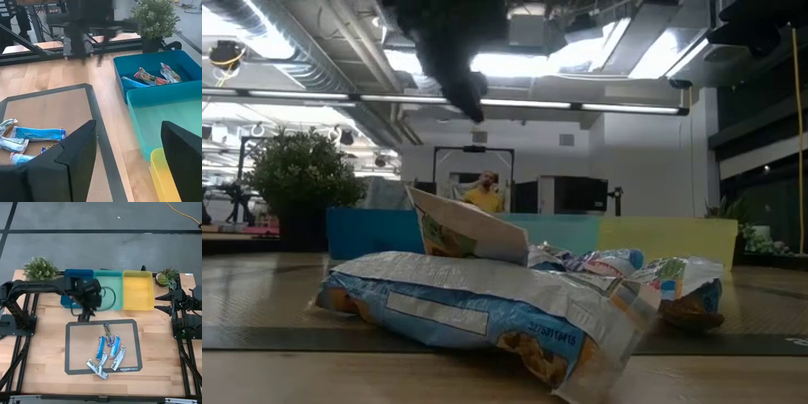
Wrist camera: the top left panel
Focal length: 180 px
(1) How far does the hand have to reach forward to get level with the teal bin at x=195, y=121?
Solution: I'd say 33.1 cm.
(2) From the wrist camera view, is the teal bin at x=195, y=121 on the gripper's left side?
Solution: nope
